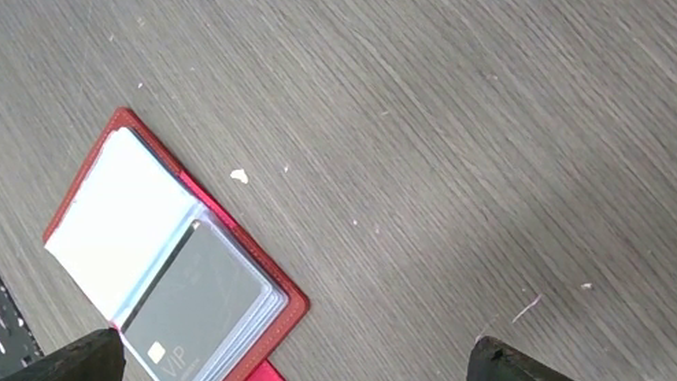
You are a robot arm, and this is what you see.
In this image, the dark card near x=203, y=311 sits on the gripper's left.
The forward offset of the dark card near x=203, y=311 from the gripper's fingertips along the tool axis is 4 inches.
